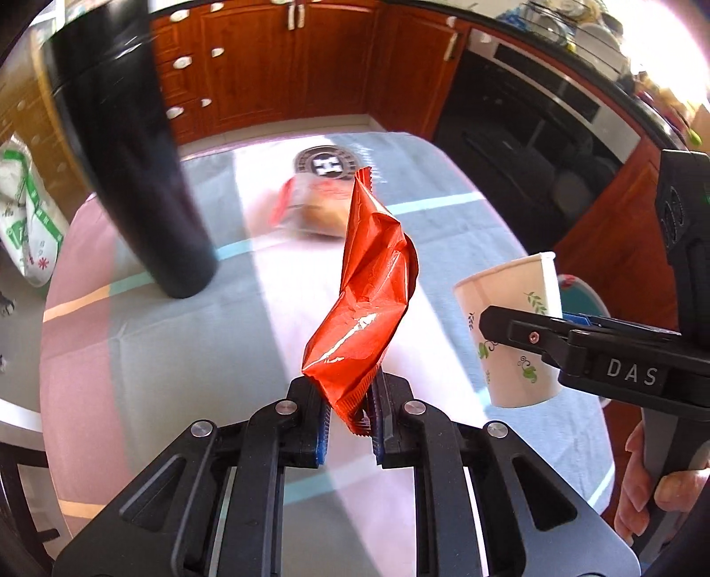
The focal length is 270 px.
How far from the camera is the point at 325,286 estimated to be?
23.4 centimetres

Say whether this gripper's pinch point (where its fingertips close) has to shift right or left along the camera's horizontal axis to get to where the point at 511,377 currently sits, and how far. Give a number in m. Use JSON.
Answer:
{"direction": "right", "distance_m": 0.108}

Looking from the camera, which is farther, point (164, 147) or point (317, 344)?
point (164, 147)

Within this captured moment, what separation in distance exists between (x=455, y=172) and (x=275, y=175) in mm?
251

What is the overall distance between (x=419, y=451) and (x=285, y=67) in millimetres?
1301

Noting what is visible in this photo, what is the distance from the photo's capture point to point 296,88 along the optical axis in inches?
38.52

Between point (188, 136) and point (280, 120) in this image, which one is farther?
point (280, 120)

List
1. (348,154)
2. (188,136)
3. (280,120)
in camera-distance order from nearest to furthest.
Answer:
(348,154)
(188,136)
(280,120)

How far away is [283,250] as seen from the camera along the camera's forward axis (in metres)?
0.247

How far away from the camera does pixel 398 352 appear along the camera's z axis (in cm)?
21.3

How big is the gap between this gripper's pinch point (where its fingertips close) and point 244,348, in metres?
0.105

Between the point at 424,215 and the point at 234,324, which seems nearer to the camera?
the point at 234,324

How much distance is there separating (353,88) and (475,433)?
4.679 ft

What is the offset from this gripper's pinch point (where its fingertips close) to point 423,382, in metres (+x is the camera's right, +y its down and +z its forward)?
(0.061, 0.040, 0.072)

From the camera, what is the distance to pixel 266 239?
25.1 cm

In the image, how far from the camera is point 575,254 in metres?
0.518

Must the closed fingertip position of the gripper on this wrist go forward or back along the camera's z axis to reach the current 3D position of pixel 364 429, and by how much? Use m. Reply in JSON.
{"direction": "back", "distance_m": 0.044}

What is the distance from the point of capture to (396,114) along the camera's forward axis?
103.8 cm

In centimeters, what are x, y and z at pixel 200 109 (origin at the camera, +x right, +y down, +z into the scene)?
(-62.7, -77.0, 86.1)

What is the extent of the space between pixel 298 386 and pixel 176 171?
14.2cm

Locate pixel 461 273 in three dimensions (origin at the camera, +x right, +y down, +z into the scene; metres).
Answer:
(0.116, -0.016, 0.261)

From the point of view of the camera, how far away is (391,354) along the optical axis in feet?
0.693

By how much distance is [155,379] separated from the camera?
17.2cm

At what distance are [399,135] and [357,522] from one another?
1.576 feet

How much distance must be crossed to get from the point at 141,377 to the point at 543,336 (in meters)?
0.274

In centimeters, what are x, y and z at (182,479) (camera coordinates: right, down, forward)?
(-3.9, 4.5, 4.4)

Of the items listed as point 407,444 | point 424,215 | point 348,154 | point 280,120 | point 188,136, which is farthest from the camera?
point 280,120
